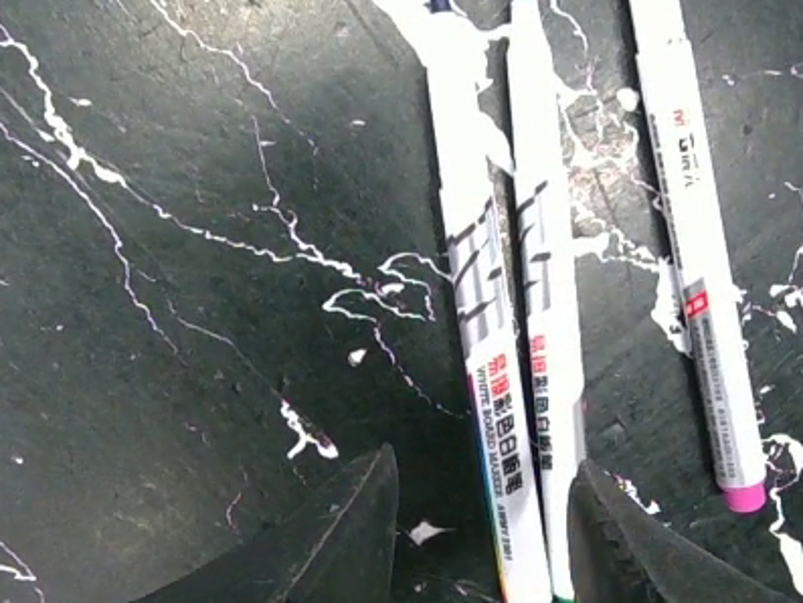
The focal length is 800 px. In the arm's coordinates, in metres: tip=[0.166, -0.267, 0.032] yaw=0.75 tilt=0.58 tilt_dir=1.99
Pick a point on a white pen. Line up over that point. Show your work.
White pen: at (666, 61)
Going straight down, the gripper lands at: (460, 433)
Offset right in the picture ≈ 0.036 m
Offset up in the picture ≈ 0.073 m
Picture right, in the arm's axes = (cos(yaw), sin(yaw)) = (cos(0.75), sin(0.75)) = (0.732, 0.682)
Picture up, in the arm's axes = (-sin(yaw), cos(yaw)) = (-0.682, 0.732)
Move = offset right × picture right + offset up × picture up = 0.036 × (0.732, 0.682) + 0.073 × (-0.682, 0.732) = (-0.023, 0.078) m
New position = tip + move = (0.166, -0.267) + (-0.023, 0.078) = (0.143, -0.189) m
Distance to move = √((-0.023)² + 0.078²) = 0.081 m
Lined up to begin with (within 0.02 m)? 0.081 ≥ 0.02, so no
